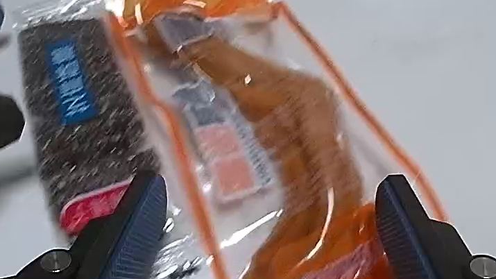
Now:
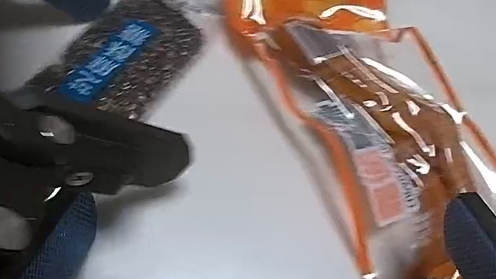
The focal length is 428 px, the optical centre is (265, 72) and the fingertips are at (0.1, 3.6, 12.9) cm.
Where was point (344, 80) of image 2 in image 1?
[204, 63]
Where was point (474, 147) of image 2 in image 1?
[353, 114]
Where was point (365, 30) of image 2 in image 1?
[241, 11]
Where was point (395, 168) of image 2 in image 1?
[249, 143]
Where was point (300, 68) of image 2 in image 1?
[166, 58]
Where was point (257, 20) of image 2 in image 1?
[136, 19]
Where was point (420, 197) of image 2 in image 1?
[279, 171]
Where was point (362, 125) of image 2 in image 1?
[220, 104]
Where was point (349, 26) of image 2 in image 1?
[225, 9]
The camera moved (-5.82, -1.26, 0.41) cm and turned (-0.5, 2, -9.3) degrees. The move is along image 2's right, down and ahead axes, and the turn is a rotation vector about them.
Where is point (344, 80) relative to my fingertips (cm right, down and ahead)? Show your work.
In image 1: (204, 63)
Lens distortion: small
Without the rotation = (204, 63) rotated by (0.5, -2, 9.3) degrees = (191, 48)
Shift in x = 191 - 344 = -153 px
Pixels from centre = 191 - 265 = -74 px
Depth = (focal length * move right - pixels from centre * move ahead) / shift = (428 * (-5.82) - (-74) * 0.41) / (-153) = (-2490.96 - (-30.34)) / (-153) = -2460.62 / (-153) = 16.1 cm
Right of the camera = (x - centre x) * depth / focal length = (344 - 265) * 16.1 / 428 = 3.0 cm
Down from the camera = (y - centre y) * depth / focal length = (80 - 72) * 16.1 / 428 = 0.3 cm
From the fingertips = (right, down, depth) - fingertips = (3.0, 0.3, 16.1) - (0.1, 3.6, 12.9) = (2.9, -3.3, 3.2) cm
Would closing now pinch that exact spot? no
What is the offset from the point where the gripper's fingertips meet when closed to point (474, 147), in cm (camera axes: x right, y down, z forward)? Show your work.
In image 1: (353, 114)
Lens distortion: too large to triangulate
Depth ≈ 15.2 cm
Right of the camera ≈ 8.2 cm
Down from the camera ≈ 3.0 cm
From the fingertips = (right, down, depth) - fingertips = (8.2, 3.0, 15.2) - (0.1, 3.6, 12.9) = (8.1, -0.6, 2.3) cm
Would closing now pinch that exact spot? no
